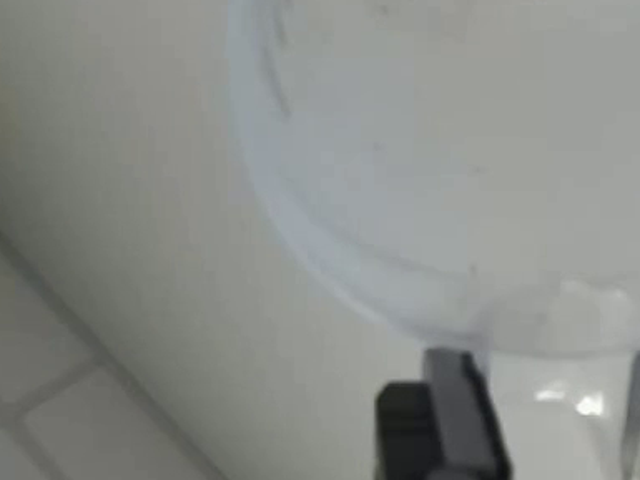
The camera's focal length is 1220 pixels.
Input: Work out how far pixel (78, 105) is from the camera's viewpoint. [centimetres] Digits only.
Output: 118.3
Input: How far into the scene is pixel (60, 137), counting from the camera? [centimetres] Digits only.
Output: 124.7
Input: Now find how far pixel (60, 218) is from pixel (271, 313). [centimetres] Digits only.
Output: 36.3
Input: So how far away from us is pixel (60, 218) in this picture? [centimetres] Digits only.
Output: 134.3
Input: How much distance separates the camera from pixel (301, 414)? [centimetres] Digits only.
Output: 113.6
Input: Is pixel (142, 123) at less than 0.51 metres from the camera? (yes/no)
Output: No
